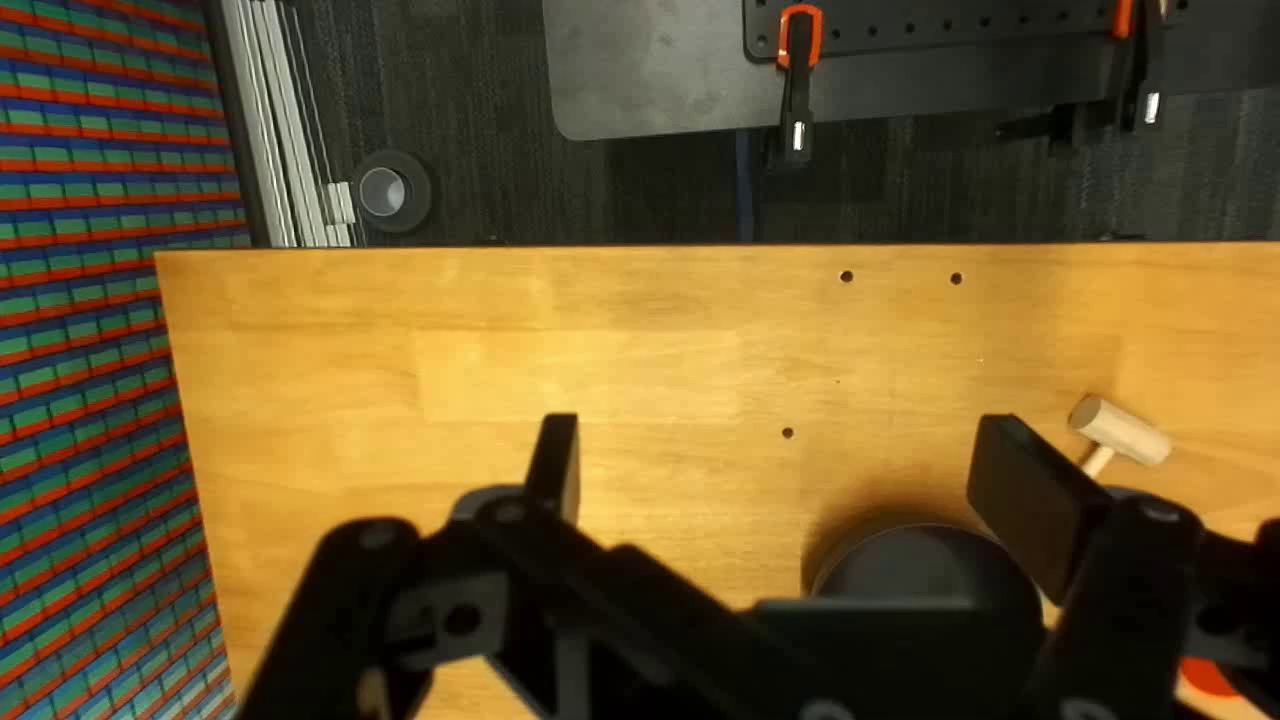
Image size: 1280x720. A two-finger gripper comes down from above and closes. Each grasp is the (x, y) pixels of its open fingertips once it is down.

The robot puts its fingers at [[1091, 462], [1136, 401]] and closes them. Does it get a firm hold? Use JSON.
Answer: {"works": true}

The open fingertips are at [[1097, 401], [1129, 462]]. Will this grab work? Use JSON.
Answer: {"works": false, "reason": "finger_hits_object"}

